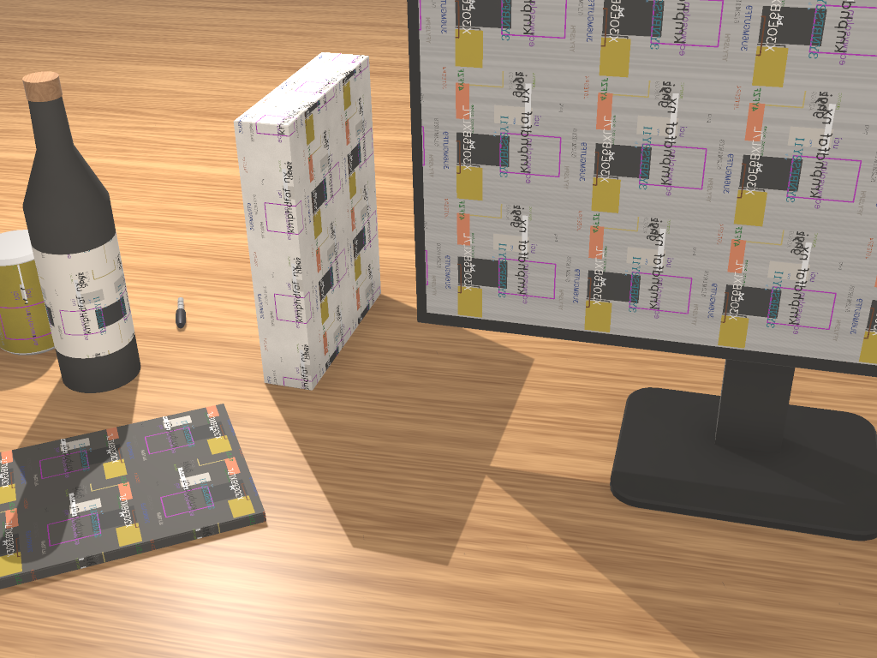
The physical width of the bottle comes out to 75 mm.
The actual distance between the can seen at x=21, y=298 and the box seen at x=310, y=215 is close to 319 mm.
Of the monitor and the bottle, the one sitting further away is the bottle.
